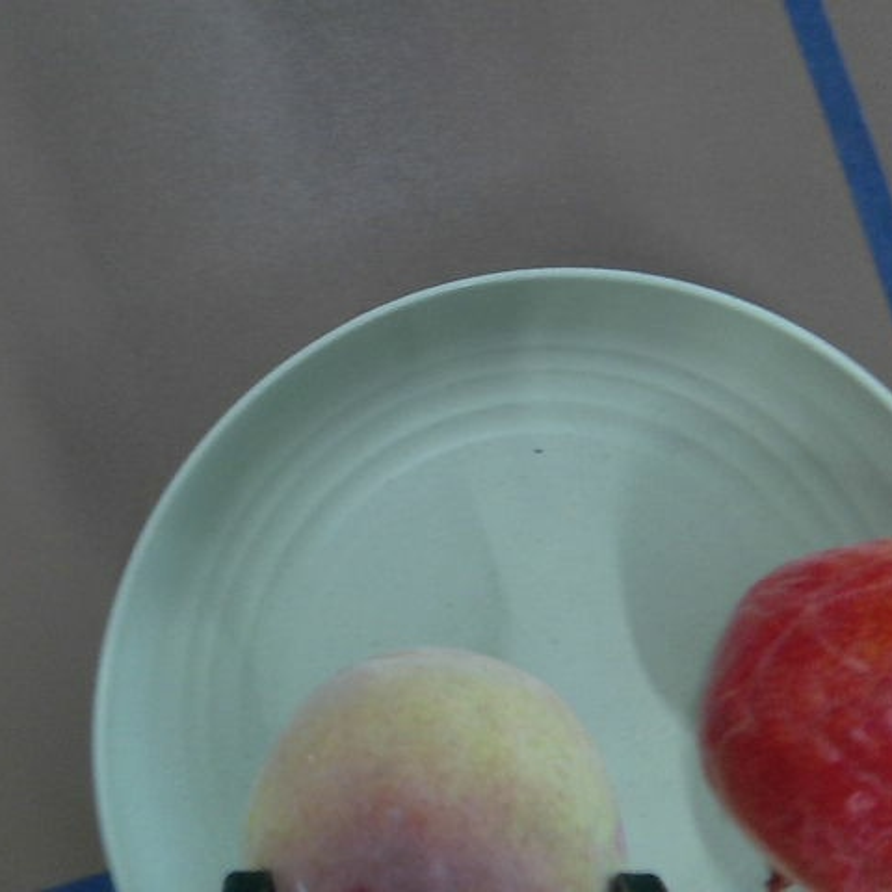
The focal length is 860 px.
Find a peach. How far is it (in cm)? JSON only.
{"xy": [435, 770], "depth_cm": 15.6}
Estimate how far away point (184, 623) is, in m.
0.230
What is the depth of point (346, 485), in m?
0.234
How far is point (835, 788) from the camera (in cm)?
16.9
